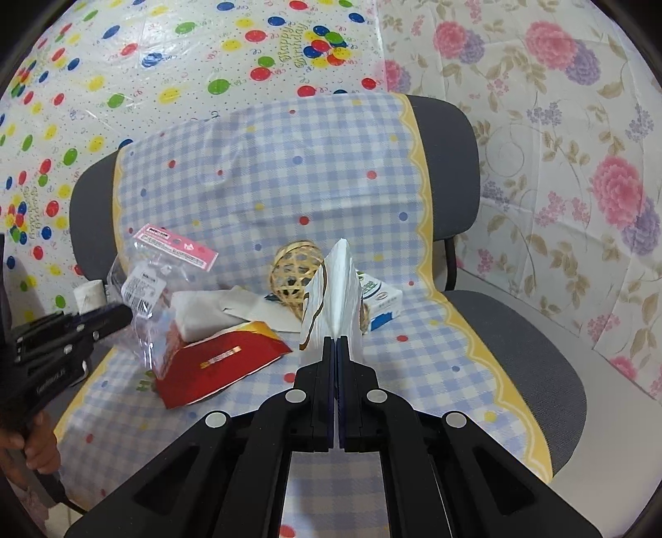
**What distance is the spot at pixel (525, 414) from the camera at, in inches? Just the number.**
6.7

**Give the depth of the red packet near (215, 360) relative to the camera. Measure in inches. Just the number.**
10.2

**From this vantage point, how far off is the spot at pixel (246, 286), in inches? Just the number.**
16.8

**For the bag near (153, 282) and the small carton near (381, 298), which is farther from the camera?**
small carton

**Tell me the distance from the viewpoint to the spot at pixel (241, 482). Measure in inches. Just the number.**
1.6

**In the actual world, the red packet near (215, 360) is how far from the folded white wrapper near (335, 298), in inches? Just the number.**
7.7

